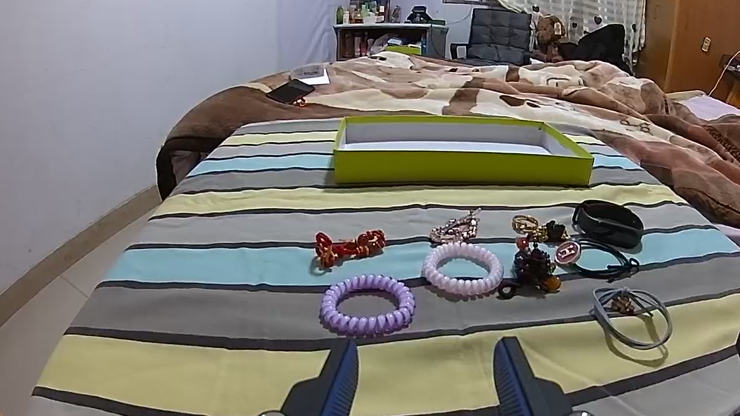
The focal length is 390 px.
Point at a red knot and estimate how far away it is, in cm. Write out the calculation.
Position in the image: (346, 246)
Opposite edges: (315, 251), (383, 247)
Size in pixels = √((383 − 315)² + (251 − 247)²) = 68 px
Real size ≈ 4.8 cm
Depth = focal length × real size ÷ size in pixels = 390 × 4.8 ÷ 68 = 27.5 cm
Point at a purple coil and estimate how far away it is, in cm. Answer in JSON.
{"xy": [368, 305], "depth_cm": 22.2}
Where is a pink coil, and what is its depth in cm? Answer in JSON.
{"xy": [463, 269], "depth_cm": 25.5}
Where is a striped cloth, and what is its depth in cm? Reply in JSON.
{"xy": [241, 370], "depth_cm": 17.2}
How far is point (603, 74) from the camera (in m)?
1.369
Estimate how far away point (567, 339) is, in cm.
19.7
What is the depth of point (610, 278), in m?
0.253
